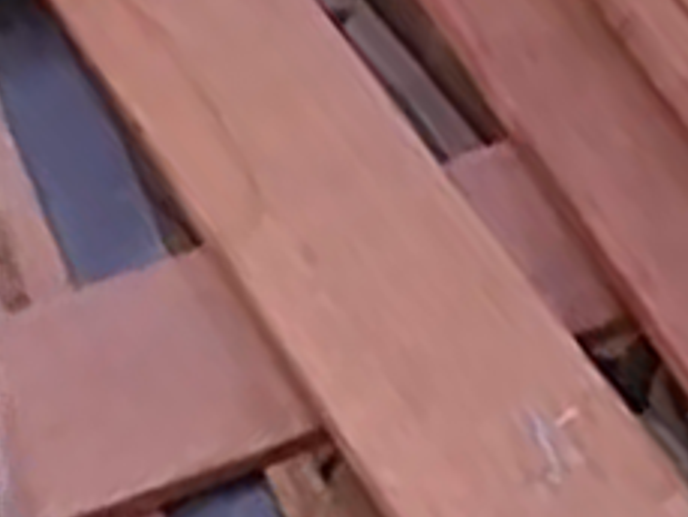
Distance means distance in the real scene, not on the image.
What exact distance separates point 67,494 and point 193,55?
0.138 meters

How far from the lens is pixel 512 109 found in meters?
0.615

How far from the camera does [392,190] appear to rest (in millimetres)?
605

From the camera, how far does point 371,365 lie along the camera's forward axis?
57.4 centimetres

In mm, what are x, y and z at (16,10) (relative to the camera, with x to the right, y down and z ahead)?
(-98, -74, 663)

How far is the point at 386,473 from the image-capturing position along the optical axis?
56.0 cm

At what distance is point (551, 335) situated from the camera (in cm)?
56.7

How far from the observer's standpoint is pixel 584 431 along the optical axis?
21.79 inches

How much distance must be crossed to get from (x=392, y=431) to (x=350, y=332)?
31 millimetres

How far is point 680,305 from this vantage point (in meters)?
0.575

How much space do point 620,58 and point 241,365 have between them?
0.137 metres

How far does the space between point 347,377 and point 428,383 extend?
0.86 inches

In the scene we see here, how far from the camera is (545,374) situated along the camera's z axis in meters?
0.561

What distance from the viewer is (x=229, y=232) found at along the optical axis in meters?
0.595

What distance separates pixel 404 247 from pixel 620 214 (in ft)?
0.191

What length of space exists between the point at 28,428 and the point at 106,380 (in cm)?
2.4

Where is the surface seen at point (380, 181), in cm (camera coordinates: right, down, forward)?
(1.0, -2.1, 61.0)

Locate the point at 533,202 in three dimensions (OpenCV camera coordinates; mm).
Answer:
(52, -15, 614)
